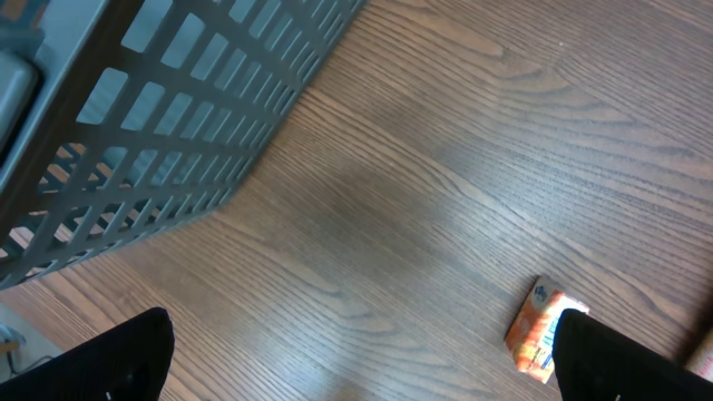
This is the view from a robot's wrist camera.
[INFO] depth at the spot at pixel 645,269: 0.323m.
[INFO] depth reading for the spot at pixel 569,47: 0.328m.
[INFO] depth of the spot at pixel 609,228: 0.328m.
